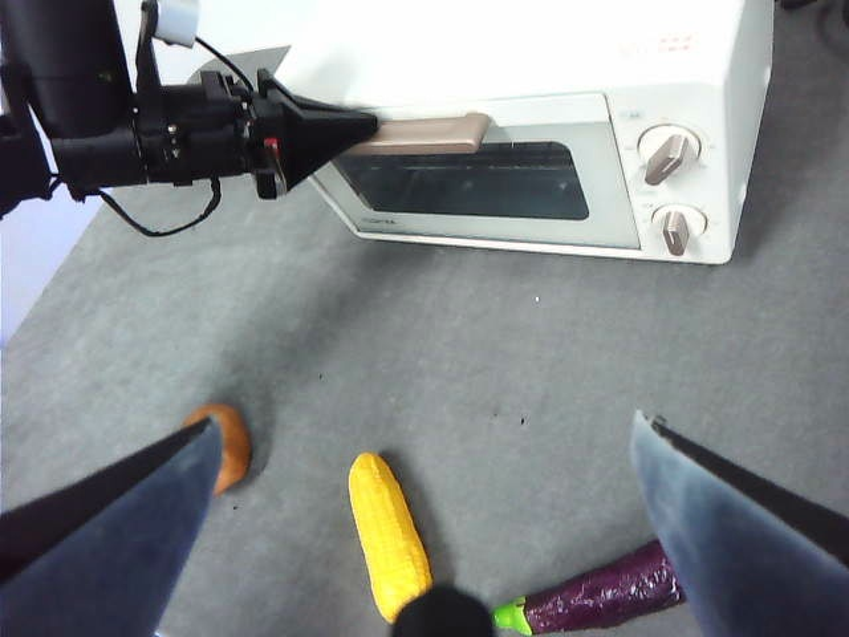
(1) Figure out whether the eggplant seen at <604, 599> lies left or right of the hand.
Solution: right
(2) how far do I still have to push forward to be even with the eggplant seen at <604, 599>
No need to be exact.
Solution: About 0.17 m.
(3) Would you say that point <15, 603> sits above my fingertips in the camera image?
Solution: No.
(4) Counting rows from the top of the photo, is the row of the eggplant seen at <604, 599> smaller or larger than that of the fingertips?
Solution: Larger.
